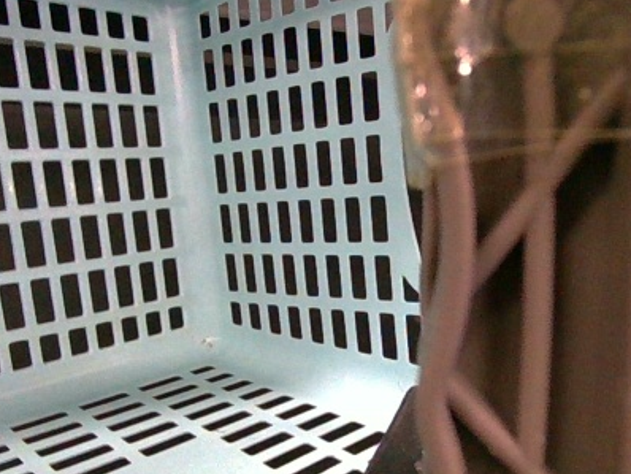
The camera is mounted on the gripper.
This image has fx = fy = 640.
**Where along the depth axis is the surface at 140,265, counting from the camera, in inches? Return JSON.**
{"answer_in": 13.5}

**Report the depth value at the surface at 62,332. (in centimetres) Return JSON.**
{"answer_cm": 31.8}

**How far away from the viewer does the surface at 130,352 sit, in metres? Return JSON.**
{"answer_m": 0.339}

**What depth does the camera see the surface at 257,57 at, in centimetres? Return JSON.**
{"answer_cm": 32.1}

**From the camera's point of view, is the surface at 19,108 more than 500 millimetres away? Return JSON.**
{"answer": false}

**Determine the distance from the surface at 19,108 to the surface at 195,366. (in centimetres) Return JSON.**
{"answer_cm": 15.2}

